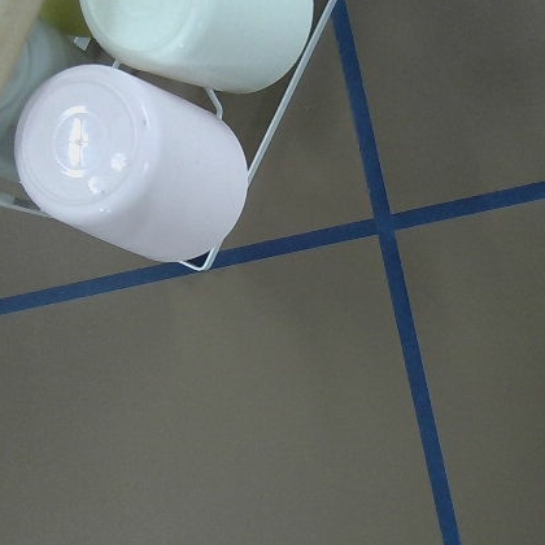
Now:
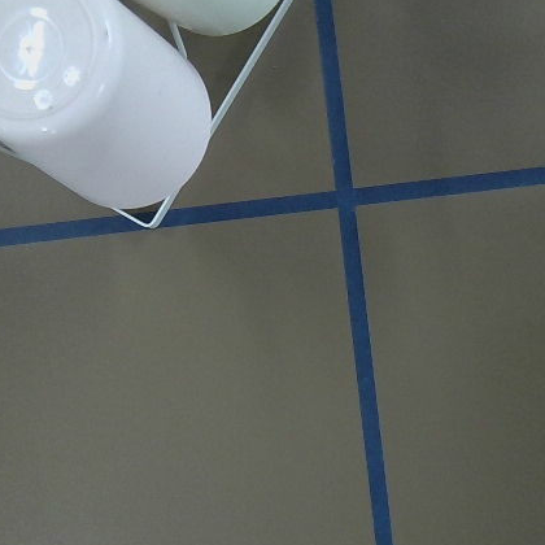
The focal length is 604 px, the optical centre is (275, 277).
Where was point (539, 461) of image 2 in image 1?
out of view
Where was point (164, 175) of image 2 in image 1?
[208, 230]
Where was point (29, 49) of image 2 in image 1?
[80, 143]
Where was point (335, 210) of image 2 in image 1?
[375, 237]
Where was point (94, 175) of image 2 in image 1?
[146, 240]
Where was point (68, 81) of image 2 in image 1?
[115, 166]
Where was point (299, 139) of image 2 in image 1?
[334, 173]
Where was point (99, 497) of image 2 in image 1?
[178, 525]
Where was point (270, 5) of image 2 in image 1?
[292, 61]
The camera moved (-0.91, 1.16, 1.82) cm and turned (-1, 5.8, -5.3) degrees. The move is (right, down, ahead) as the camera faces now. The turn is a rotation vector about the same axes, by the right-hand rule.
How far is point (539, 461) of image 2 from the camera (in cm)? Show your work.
Same point in image 1: out of view, so can't triangulate
Depth by eye ≈ 34.8 cm
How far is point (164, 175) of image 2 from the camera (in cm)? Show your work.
Same point in image 1: (208, 230)
Lens distortion: small
Without the rotation = (208, 230) rotated by (1, -5.8, 5.3) degrees = (150, 210)
Shift in y = 210 - 175 = 35 px
Pixels from centre = 210 - 277 = -67 px
Depth = (focal length × move down - pixels from centre × move ahead) / shift = (604 × 1.16 - (-67) × 1.82) / 35 = (700.64 - (-121.94)) / 35 = 822.58 / 35 = 23.5 cm
